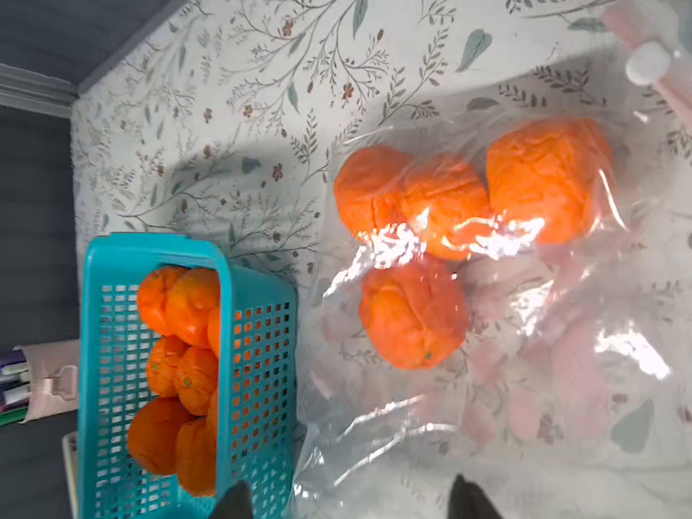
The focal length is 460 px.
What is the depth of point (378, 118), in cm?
38.6
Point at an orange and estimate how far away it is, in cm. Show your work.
Location: (411, 300)
Opposite edges: (364, 327), (466, 303)
Apparent span = √((466 - 364)² + (327 - 303)²) = 105 px
Real span ≈ 7.0 cm
Depth = focal length · real span / apparent span = 460 · 7.0 / 105 = 30.7 cm
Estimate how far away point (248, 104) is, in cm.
49.6
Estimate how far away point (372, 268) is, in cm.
31.4
